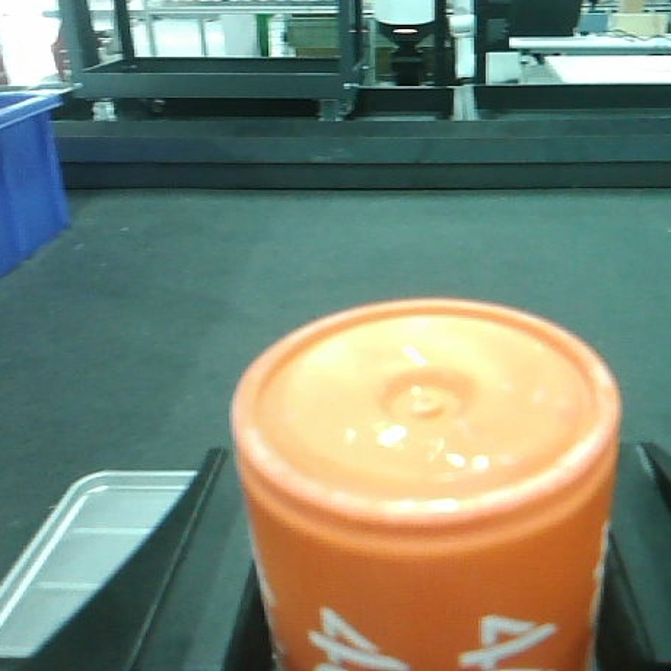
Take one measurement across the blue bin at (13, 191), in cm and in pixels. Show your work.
True span ≈ 20.5 cm
Edges: (13, 92), (13, 269)
Span in pixels = 269 − 92 = 177 px
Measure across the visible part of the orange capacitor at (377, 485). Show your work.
True span ≈ 4.0 cm
Edges: (242, 485), (611, 485)
Span in pixels = 611 − 242 = 369 px
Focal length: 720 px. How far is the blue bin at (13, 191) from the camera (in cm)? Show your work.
Depth = focal length × true span ÷ span in pixels = 720 × 20.5 ÷ 177 = 83.4 cm
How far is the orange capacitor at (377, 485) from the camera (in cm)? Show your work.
Depth = focal length × true span ÷ span in pixels = 720 × 4.0 ÷ 369 = 7.8 cm
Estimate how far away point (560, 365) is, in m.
0.090
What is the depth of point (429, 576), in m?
0.071
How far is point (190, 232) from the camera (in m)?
0.944
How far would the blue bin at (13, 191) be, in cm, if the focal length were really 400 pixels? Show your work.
Depth = focal length × true span ÷ span in pixels = 400 × 20.5 ÷ 177 = 46.3 cm
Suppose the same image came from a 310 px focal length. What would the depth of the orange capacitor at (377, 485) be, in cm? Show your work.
Depth = focal length × true span ÷ span in pixels = 310 × 4.0 ÷ 369 = 3.4 cm
